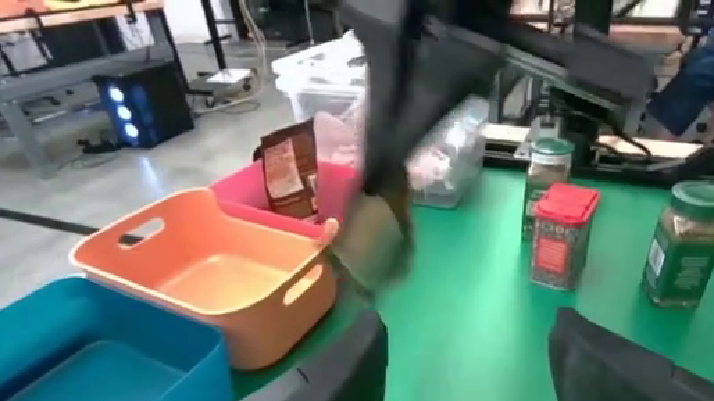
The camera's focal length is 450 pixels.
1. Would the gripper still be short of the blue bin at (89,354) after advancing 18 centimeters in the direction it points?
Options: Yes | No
Yes
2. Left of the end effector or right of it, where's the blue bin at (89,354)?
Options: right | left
left
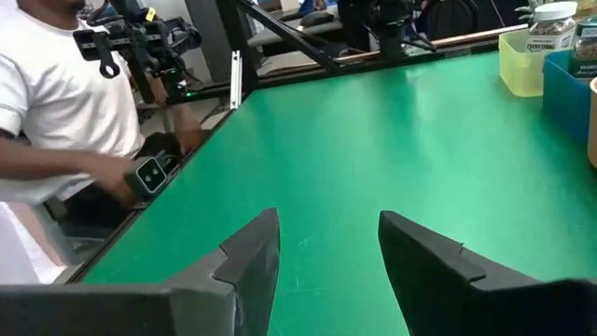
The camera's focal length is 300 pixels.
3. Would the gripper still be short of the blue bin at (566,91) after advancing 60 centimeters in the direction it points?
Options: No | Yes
No
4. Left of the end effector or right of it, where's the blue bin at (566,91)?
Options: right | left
right
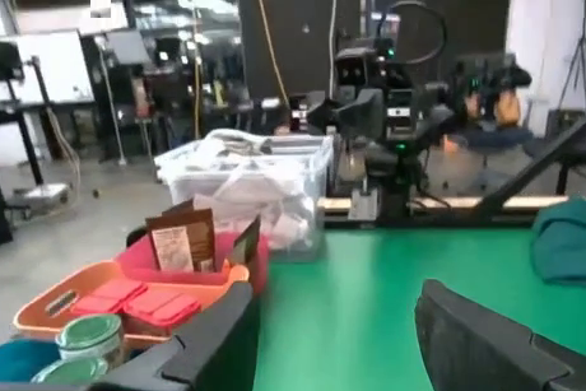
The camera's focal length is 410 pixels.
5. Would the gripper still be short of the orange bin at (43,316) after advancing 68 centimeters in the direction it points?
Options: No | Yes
No
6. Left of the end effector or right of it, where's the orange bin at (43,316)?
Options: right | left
left
